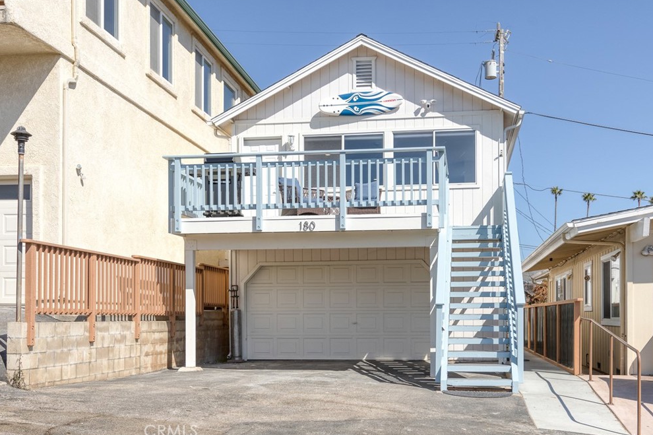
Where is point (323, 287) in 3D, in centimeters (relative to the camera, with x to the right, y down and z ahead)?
(-6, 146, 1484)

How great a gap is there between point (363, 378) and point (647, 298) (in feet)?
16.1

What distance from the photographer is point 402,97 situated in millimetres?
14426

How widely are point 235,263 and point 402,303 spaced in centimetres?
357

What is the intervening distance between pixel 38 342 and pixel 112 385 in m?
1.34

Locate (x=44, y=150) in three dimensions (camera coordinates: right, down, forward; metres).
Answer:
(-4.64, -1.11, 11.71)

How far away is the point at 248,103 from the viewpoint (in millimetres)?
14722

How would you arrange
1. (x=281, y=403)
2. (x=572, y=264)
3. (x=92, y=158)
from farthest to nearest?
(x=572, y=264) > (x=92, y=158) > (x=281, y=403)

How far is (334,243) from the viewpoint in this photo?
39.0 ft

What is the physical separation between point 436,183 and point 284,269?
3.74 metres

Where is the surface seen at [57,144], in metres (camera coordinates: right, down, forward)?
(-4.43, -1.19, 11.69)

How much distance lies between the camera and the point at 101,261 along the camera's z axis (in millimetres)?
10665

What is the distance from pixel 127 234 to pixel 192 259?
244 centimetres

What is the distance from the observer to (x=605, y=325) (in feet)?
44.7

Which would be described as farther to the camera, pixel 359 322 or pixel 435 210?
pixel 359 322

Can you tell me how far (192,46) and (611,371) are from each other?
13263mm

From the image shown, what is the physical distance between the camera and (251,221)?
11848 millimetres

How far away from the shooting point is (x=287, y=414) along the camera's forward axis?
26.4 feet

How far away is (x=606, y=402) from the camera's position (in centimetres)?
911

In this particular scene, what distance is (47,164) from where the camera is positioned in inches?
460

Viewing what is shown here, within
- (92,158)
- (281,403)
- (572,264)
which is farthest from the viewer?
(572,264)

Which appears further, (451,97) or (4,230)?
(451,97)
